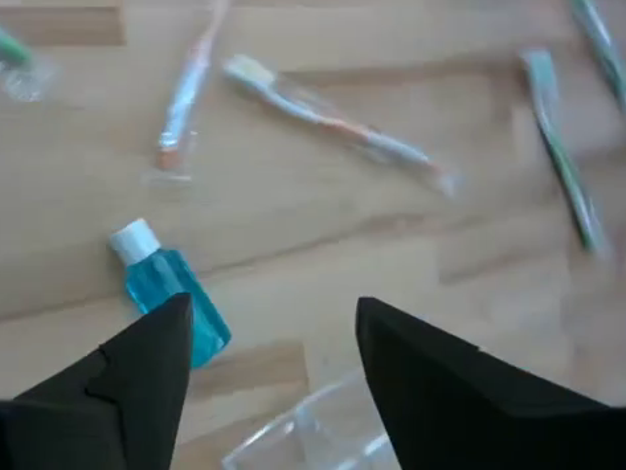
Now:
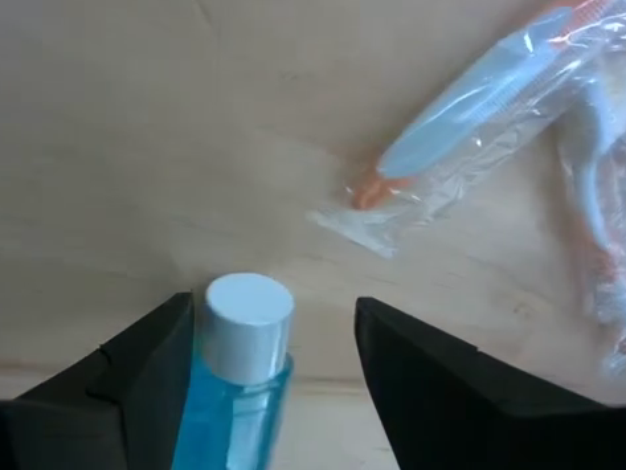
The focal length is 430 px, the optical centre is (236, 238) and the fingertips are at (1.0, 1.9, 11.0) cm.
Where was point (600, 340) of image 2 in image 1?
[410, 173]
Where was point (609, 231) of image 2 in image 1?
[321, 114]
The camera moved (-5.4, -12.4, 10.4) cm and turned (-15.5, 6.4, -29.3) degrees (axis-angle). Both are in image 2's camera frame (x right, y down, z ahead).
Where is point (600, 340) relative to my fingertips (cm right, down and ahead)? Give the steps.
Match in image 1: (410, 173)
Lens distortion: small
With the camera's turn undone = (410, 173) rotated by (15.5, -6.4, 29.3) degrees = (404, 143)
Parallax in y = 143 - 340 = -197 px
Pixels from centre = 143 - 238 = -95 px
Depth = (focal length * move down - pixels from centre * move ahead) / parallax = (430 * (-12.4) - (-95) * 10.4) / (-197) = (-5332 - (-988)) / (-197) = -4344 / (-197) = 22.1 cm
Right of the camera: about 19.0 cm
Down from the camera: about 5.3 cm
Offset = (right, down, depth) - fingertips = (19.0, 5.3, 22.1) - (1.0, 1.9, 11.0) = (18.0, 3.4, 11.1) cm
Between the fingers? no
